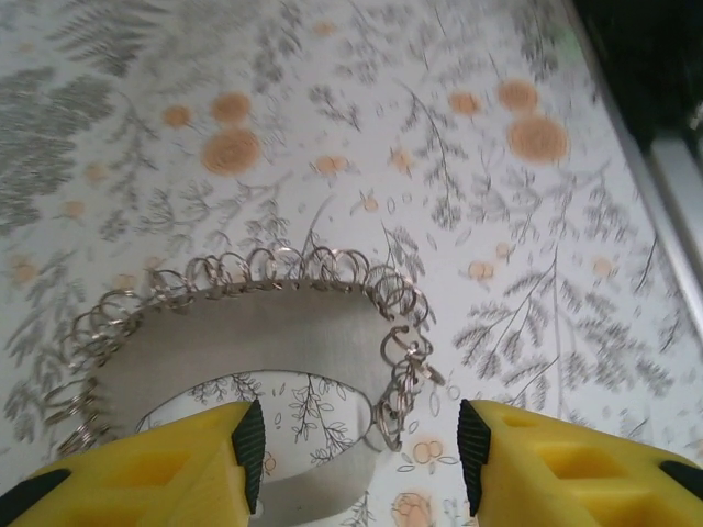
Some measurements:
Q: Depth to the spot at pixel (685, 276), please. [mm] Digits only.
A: 233
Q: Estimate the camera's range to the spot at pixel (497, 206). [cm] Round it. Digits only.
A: 26
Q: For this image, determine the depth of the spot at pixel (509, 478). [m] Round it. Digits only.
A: 0.07
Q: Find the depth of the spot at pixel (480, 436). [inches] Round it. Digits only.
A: 3
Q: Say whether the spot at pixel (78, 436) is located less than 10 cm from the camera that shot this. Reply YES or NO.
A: NO
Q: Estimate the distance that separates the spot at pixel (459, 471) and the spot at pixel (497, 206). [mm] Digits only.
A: 148
